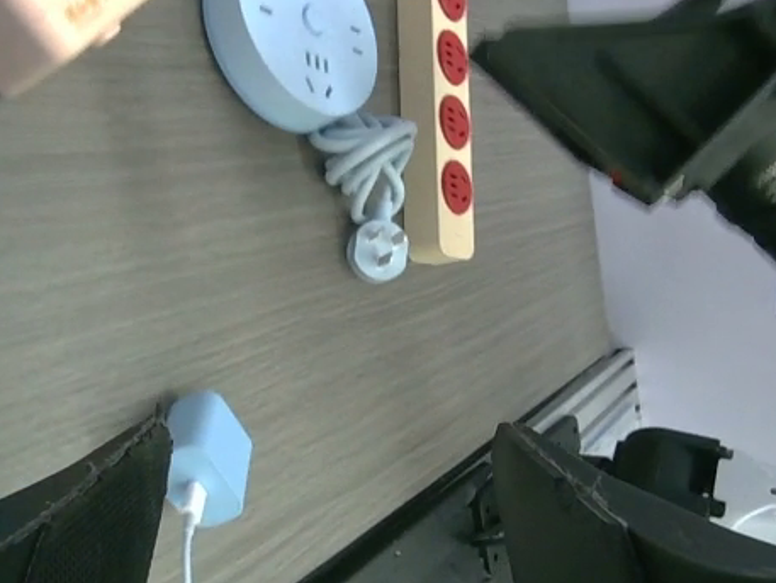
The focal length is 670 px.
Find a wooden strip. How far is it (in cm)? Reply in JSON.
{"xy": [435, 90], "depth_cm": 43.8}
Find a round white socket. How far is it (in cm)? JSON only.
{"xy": [299, 14], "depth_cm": 33.9}
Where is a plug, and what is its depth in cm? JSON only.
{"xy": [209, 456], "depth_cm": 27.3}
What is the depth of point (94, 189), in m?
0.28
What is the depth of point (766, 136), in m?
0.26
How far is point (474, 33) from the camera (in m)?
0.54
